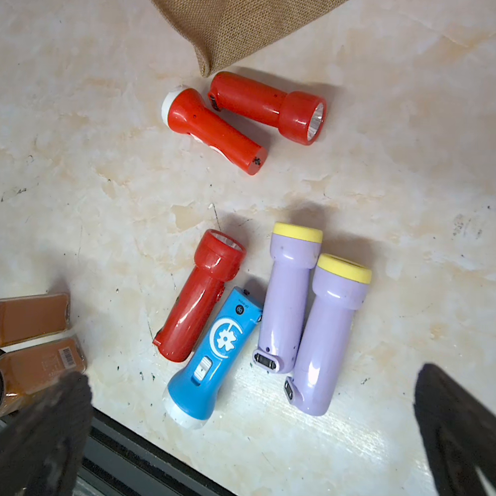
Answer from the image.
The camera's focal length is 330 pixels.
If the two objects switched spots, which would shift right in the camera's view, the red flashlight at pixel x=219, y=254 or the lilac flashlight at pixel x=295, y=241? the red flashlight
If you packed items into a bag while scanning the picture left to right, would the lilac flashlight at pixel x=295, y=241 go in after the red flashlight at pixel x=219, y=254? yes
